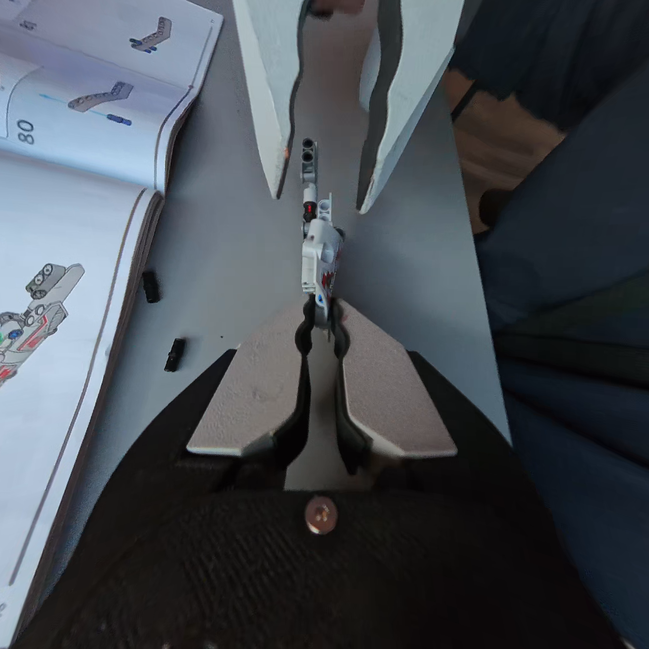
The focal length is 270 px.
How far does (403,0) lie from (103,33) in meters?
0.211

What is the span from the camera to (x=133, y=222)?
0.131 meters

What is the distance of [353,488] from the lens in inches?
5.57

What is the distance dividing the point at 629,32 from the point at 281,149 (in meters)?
0.302

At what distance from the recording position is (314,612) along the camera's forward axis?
0.129ft

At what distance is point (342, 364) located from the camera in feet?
0.295

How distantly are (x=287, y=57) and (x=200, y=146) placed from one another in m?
0.112

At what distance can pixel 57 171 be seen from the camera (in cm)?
13.2

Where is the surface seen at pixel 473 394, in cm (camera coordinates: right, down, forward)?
(10.1, 4.7, 18.5)

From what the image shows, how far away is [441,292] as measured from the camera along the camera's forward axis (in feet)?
0.673

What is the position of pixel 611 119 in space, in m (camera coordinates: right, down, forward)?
(0.194, -0.138, 0.184)

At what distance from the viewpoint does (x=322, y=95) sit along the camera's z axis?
0.232 m

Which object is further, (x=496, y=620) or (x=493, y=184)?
(x=493, y=184)

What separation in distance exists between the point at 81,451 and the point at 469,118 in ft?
7.915

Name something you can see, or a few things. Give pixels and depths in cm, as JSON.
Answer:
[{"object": "grey table", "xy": [224, 217], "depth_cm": 16.8}, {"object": "lego assembly", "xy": [317, 256], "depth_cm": 11.1}, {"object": "open instruction booklet", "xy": [70, 196], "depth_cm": 12.7}]

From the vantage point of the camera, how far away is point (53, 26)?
17.0 centimetres

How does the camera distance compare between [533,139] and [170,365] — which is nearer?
[170,365]
